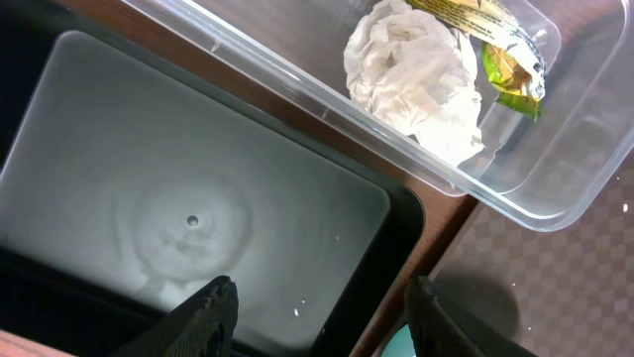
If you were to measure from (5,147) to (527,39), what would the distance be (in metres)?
0.325

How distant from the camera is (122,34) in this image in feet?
0.663

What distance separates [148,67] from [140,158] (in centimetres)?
6.0

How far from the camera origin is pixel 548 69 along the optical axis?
219 mm

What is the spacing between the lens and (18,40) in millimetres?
185

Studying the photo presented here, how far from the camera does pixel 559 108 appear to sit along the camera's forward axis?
7.02 inches

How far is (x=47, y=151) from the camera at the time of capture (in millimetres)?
213

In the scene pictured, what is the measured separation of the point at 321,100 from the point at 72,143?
0.555 ft

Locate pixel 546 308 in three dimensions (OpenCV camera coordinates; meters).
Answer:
(0.190, 0.109, 0.267)

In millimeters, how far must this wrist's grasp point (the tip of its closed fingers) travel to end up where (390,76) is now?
124

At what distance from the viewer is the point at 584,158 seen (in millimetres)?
151

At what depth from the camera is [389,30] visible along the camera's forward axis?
0.179 m

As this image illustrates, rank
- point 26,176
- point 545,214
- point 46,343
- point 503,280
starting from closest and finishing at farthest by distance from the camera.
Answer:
point 545,214 → point 46,343 → point 26,176 → point 503,280

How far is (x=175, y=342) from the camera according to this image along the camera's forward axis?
0.059 metres

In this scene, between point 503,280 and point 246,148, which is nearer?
point 246,148

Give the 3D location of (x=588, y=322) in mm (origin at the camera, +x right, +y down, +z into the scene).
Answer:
(231, 123, 273)

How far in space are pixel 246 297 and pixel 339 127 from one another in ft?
0.476

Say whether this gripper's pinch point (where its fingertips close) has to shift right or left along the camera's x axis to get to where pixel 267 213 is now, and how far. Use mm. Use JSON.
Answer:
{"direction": "left", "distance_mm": 36}

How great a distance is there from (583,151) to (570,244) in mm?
145

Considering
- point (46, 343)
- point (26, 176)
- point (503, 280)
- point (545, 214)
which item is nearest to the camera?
point (545, 214)

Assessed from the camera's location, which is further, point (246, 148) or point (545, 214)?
point (246, 148)

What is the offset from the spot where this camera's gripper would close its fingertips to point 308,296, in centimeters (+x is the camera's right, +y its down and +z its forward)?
(-0.7, 5.6, 15.2)

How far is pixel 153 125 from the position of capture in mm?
216

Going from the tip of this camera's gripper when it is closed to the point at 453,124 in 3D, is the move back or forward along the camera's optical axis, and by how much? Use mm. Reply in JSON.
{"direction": "forward", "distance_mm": 79}

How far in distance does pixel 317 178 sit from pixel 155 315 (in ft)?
0.526

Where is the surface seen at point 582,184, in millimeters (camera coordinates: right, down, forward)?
(120, 3, 145)
